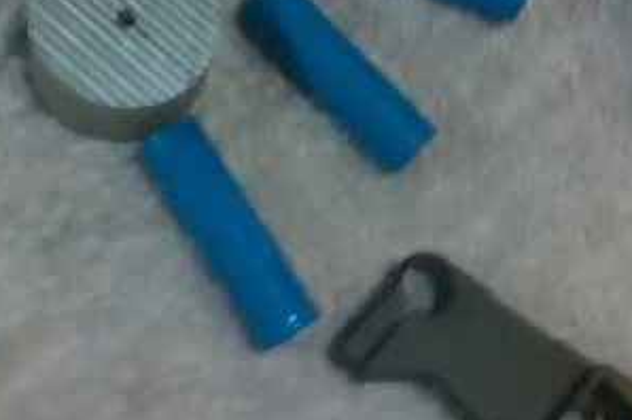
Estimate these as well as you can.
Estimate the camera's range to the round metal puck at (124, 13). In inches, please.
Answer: Somewhere near 13in.
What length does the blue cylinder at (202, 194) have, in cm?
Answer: About 6cm.
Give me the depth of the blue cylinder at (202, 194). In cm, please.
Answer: I'd say 34cm.
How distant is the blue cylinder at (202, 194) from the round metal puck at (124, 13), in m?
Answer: 0.05m or so.
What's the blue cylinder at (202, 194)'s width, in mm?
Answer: 17mm or so.
